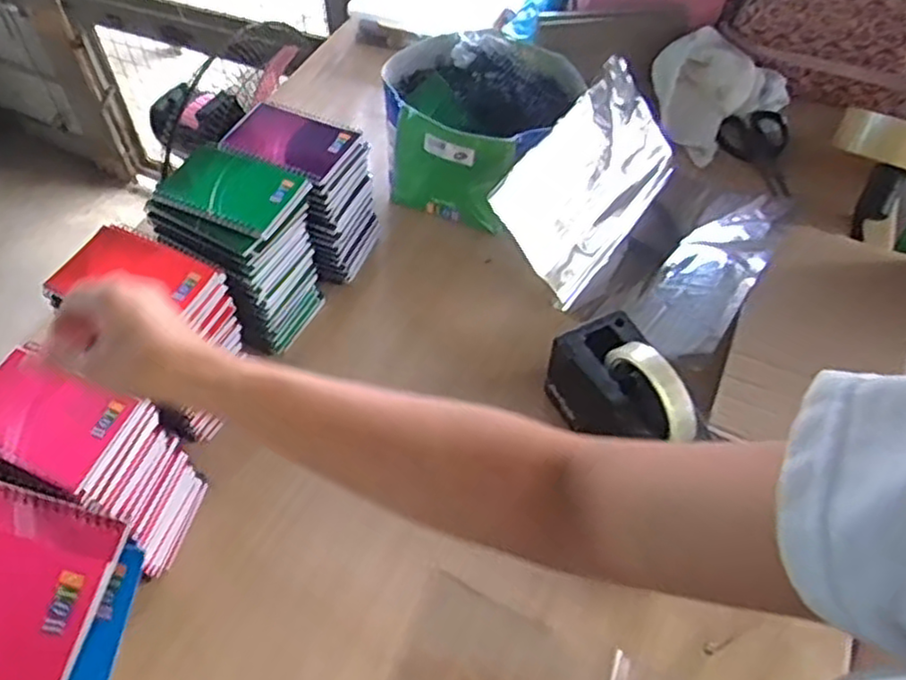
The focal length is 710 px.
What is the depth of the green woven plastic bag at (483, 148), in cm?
88.0
